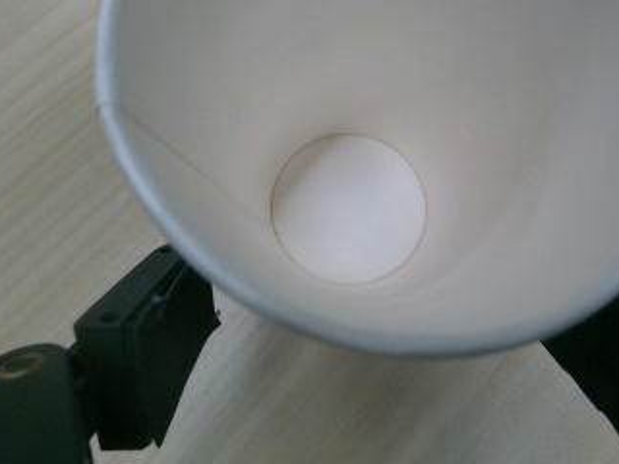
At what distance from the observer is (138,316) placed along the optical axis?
0.217 ft

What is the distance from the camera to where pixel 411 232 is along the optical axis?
15.8 cm

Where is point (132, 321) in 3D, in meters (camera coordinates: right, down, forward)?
(-0.027, 0.014, 0.065)

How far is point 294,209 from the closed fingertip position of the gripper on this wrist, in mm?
55

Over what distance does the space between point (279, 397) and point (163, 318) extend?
0.304 feet

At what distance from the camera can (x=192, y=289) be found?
0.268ft

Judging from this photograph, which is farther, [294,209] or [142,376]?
[294,209]

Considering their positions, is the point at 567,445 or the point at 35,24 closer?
the point at 567,445

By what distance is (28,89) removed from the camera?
17.1 centimetres

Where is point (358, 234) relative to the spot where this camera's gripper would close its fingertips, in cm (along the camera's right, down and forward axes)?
(0.4, -0.6, 4.7)

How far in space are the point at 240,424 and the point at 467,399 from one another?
8.3 centimetres

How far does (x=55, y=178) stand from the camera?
0.166 meters

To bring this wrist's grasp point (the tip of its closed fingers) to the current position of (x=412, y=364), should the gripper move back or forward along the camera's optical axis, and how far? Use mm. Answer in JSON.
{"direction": "forward", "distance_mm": 40}

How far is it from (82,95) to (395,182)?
5.10 inches

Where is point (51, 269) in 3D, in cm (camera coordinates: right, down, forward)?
(-9.6, 1.4, 16.0)

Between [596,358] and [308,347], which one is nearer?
[596,358]

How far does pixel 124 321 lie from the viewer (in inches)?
2.51

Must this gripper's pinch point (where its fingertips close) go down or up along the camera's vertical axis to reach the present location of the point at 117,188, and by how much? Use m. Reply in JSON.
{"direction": "up", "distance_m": 0.024}

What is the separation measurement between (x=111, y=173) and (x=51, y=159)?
24 millimetres

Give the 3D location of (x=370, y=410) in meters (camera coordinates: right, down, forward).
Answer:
(0.022, 0.065, 0.151)

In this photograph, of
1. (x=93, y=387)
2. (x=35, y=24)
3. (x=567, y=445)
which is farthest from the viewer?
(x=35, y=24)

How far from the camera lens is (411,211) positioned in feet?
0.524

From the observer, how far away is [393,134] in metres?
0.140

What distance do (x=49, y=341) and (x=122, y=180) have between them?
6.4cm

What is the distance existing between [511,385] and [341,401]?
2.50 inches

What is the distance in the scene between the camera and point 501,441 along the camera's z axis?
5.84 inches

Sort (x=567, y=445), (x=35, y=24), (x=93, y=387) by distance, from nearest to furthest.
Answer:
1. (x=93, y=387)
2. (x=567, y=445)
3. (x=35, y=24)
